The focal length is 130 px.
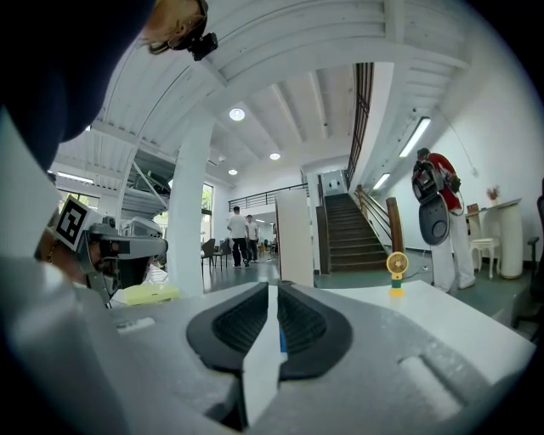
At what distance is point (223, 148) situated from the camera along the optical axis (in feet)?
21.340

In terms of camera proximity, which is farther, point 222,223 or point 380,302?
point 222,223

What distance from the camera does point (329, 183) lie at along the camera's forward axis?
7.602 meters

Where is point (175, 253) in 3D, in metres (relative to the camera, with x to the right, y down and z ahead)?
(-0.821, 0.297, 0.901)

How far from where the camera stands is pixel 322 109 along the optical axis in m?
4.524

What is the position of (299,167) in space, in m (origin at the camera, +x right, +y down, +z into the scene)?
(1.508, -2.951, 7.151)

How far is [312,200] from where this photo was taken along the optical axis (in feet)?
8.327

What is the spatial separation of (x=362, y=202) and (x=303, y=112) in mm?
4926

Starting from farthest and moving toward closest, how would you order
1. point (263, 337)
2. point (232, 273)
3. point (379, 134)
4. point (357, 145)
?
point (357, 145) > point (232, 273) > point (379, 134) > point (263, 337)

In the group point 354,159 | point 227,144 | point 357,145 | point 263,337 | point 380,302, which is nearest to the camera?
point 263,337

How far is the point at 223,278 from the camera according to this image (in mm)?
2506

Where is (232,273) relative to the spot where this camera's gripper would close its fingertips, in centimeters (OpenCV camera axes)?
(-96.6, 126.3, 270.4)

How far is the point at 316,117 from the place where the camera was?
5.248 metres

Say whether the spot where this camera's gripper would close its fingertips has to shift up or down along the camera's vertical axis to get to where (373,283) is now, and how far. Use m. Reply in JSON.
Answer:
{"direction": "down", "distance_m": 0.869}

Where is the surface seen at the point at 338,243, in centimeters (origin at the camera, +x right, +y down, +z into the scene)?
(158.6, 61.8, 292.0)

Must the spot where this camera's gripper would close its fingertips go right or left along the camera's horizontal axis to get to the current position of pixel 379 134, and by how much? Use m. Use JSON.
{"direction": "right", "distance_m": 1.895}

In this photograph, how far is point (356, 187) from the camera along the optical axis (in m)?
4.081

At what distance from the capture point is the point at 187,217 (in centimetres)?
104.8

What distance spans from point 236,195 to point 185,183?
7.941 metres

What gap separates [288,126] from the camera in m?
5.800

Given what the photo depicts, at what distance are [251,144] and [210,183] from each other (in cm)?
371.1

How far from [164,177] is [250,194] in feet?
22.719

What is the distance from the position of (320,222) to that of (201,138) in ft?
7.620

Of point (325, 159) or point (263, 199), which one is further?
point (263, 199)

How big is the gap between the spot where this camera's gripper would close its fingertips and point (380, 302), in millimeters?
463

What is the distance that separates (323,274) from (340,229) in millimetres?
1696

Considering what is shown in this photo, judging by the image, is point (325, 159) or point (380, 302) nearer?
point (380, 302)
